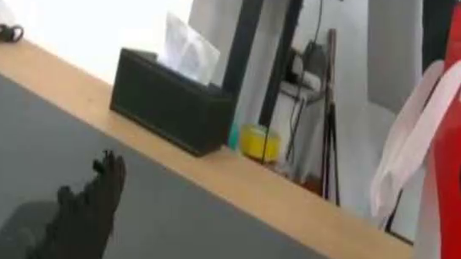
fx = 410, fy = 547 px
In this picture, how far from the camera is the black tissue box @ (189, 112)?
About 75.6 cm.
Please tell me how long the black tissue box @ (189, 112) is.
around 23.9 cm
